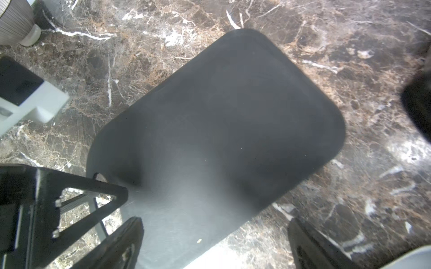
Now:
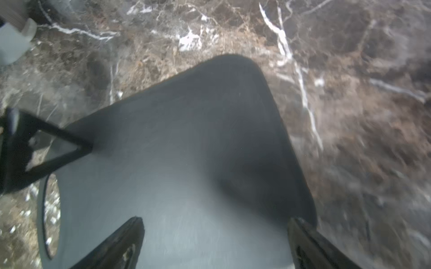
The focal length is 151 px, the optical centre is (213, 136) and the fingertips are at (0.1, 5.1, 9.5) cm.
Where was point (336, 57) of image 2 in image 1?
[280, 46]
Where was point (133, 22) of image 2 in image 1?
[128, 26]
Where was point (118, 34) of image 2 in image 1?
[115, 35]
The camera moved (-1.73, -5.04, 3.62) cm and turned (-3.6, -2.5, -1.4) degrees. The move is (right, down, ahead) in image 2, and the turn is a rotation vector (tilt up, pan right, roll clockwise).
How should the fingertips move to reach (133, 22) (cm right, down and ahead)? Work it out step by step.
In image 1: (128, 26)
Lens distortion: small, but non-square pixels can throw off triangulation
Estimated depth ≈ 21.5 cm
Right of the camera ≈ -11.3 cm
Down from the camera ≈ -15.2 cm
Offset = (right, down, depth) - fingertips = (-11.3, -15.2, 21.5) - (0.1, 5.1, 9.5) = (-11.4, -20.3, 12.0) cm
Between the fingers? no
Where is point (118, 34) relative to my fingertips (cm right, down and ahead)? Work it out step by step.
In image 1: (115, 35)
Lens distortion: small, but non-square pixels can throw off triangulation
Estimated depth ≈ 21.9 cm
Right of the camera ≈ -13.8 cm
Down from the camera ≈ -13.9 cm
Offset = (right, down, depth) - fingertips = (-13.8, -13.9, 21.9) - (0.1, 5.1, 9.5) = (-13.9, -19.0, 12.4) cm
Between the fingers? no
